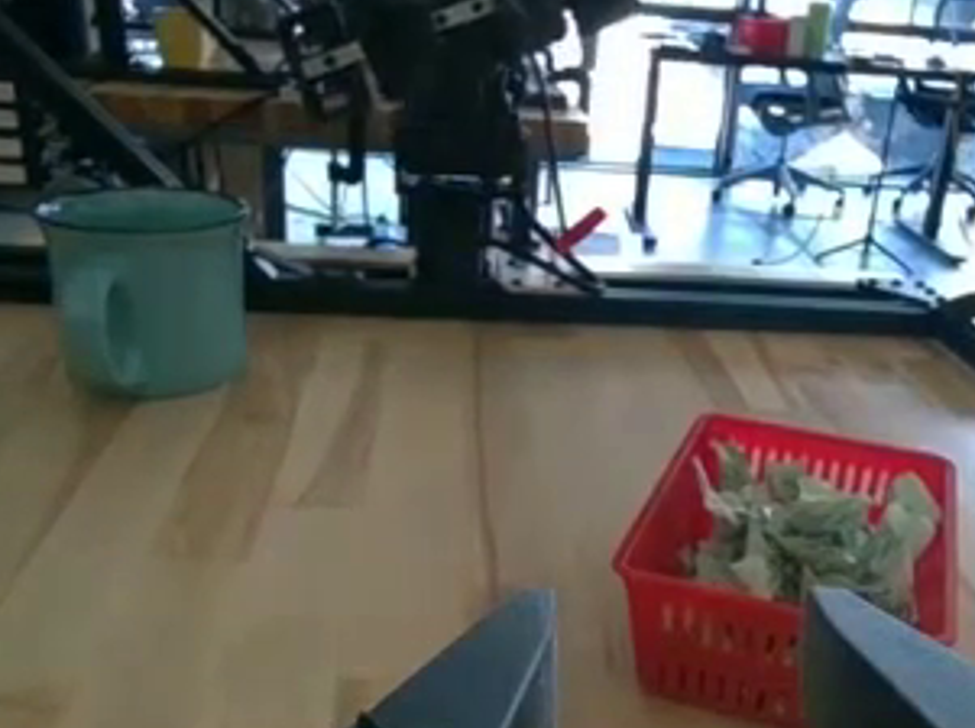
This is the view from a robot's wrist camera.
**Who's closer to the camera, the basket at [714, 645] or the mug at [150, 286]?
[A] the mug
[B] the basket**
B

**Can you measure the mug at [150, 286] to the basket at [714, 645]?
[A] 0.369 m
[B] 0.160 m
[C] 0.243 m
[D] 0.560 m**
A

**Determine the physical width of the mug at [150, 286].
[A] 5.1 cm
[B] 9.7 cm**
B

